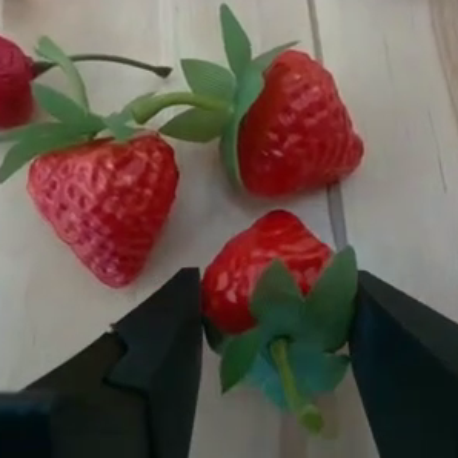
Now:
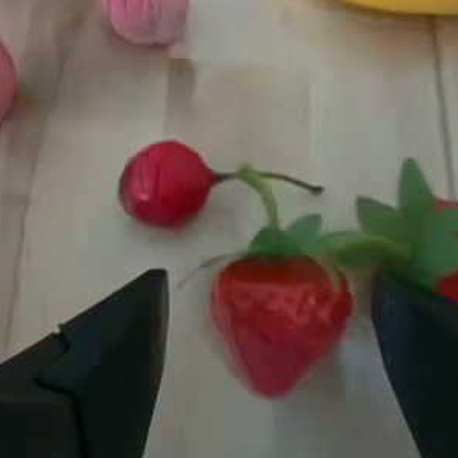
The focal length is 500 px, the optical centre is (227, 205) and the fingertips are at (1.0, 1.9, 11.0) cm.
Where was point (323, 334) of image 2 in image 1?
[139, 203]
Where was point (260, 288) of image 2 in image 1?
[65, 163]
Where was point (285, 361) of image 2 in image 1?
[108, 241]
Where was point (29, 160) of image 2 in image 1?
out of view
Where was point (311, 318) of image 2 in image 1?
[109, 184]
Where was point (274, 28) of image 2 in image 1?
out of view
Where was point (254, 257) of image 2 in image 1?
[70, 139]
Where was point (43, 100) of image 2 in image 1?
out of view
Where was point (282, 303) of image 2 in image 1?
[80, 174]
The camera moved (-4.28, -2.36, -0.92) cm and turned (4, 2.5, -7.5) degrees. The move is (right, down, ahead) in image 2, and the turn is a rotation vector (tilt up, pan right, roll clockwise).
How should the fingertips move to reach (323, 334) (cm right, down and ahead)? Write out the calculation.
In image 1: (139, 203)
Lens distortion: small
Corrected for the turn = (139, 203) rotated by (-4, -2.5, 7.5) degrees = (115, 225)
Disparity in x = 115 - 323 = -208 px
Pixels from centre = 115 - 227 = -112 px
Depth = (focal length × move right - pixels from centre × move ahead) / disparity = (500 × (-4.28) - (-112) × (-0.92)) / (-208) = (-2140 - 103.04) / (-208) = -2243.04 / (-208) = 10.8 cm
Right of the camera = (x - centre x) × depth / focal length = (323 - 227) × 10.8 / 500 = 2.1 cm
Down from the camera = (y - centre y) × depth / focal length = (334 - 205) × 10.8 / 500 = 2.8 cm
From the fingertips = (right, down, depth) - fingertips = (2.1, 2.8, 10.8) - (1.0, 1.9, 11.0) = (1.1, 0.9, -0.2) cm
Would closing now pinch that exact spot? yes
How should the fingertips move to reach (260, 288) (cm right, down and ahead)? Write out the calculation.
In image 1: (65, 163)
Lens distortion: small
Corrected for the turn = (65, 163) rotated by (-4, -2.5, 7.5) degrees = (46, 175)
Disparity in x = 46 - 260 = -214 px
Pixels from centre = 46 - 227 = -181 px
Depth = (focal length × move right - pixels from centre × move ahead) / disparity = (500 × (-4.28) - (-181) × (-0.92)) / (-214) = (-2140 - 166.52) / (-214) = -2306.52 / (-214) = 10.8 cm
Right of the camera = (x - centre x) × depth / focal length = (260 - 227) × 10.8 / 500 = 0.7 cm
Down from the camera = (y - centre y) × depth / focal length = (288 - 205) × 10.8 / 500 = 1.8 cm
From the fingertips = (right, down, depth) - fingertips = (0.7, 1.8, 10.8) - (1.0, 1.9, 11.0) = (-0.3, -0.1, -0.2) cm
Would closing now pinch that exact spot? yes
